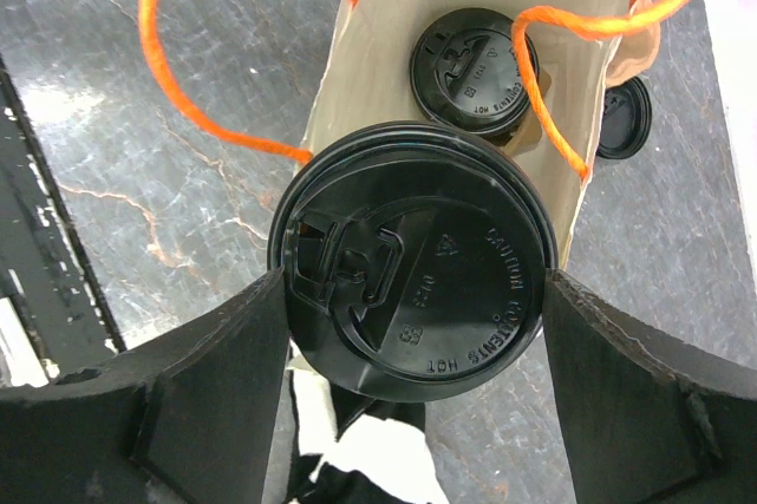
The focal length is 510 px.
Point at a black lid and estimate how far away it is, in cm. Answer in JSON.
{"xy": [412, 249], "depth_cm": 14.5}
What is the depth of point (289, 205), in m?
0.143
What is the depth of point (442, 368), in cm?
15.3
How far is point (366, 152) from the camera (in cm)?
14.4
